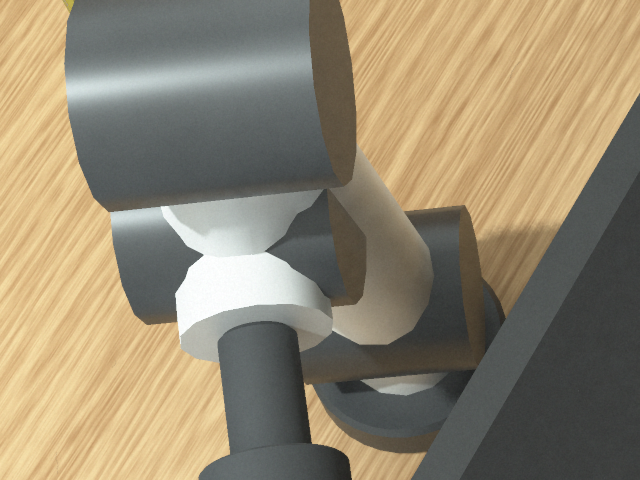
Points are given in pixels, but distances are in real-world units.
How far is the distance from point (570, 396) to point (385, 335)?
1.139ft

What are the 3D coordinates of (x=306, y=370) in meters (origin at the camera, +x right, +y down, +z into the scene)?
(-0.009, 0.085, 1.518)

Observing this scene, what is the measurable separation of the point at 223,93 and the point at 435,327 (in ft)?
1.49

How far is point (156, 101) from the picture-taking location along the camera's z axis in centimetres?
107.1

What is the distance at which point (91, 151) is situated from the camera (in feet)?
3.56

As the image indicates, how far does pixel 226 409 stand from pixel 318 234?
0.10m

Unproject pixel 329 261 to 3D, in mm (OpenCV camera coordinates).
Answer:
(5, 11, 1209)

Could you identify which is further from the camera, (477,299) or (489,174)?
(489,174)

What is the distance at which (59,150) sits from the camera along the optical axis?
1780mm

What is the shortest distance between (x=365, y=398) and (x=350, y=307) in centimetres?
20.3

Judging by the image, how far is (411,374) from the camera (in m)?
1.53

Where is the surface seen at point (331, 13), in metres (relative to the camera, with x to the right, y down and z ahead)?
(0.006, -0.109, 1.120)

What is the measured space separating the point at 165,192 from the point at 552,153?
631 millimetres

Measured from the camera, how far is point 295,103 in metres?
1.06

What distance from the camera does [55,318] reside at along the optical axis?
1709 millimetres

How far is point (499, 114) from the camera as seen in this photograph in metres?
1.71

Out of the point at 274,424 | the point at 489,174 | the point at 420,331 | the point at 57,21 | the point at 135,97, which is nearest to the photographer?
the point at 135,97

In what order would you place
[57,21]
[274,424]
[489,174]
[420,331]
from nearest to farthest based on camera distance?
1. [274,424]
2. [420,331]
3. [489,174]
4. [57,21]

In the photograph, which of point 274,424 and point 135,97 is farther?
point 274,424

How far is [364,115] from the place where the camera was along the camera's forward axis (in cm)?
173.4

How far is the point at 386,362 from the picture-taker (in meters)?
1.51

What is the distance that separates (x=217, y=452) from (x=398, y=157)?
0.26 m
